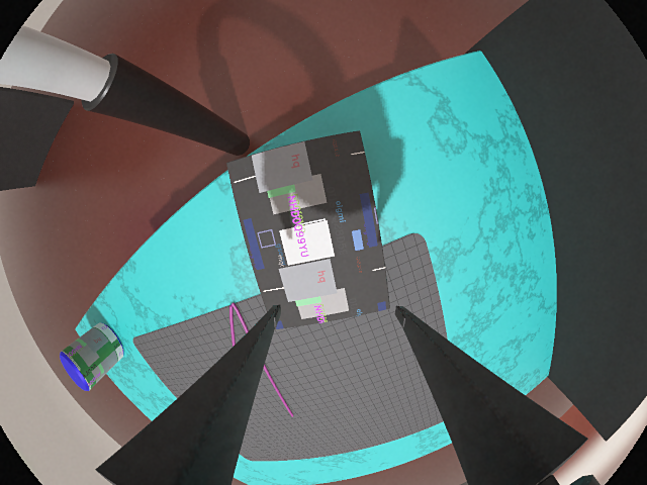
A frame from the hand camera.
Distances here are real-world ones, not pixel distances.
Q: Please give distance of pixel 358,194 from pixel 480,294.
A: approx. 20.0 centimetres
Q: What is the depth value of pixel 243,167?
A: approx. 17.9 centimetres
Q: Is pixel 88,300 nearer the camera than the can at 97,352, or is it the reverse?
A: the can at 97,352
